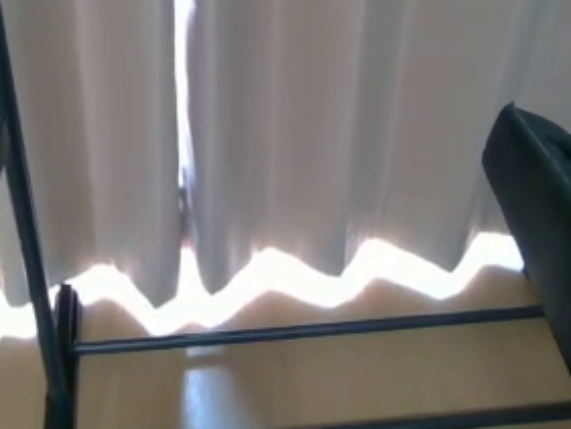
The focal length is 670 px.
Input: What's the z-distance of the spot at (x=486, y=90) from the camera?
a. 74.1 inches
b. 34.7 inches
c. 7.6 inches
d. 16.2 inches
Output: b.
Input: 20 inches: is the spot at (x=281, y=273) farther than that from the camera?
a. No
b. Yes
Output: b.
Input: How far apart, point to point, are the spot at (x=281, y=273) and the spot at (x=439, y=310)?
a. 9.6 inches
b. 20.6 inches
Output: a.
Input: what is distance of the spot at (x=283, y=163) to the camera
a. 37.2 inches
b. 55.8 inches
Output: a.
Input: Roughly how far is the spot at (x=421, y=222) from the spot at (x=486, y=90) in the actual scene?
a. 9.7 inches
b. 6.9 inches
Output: a.
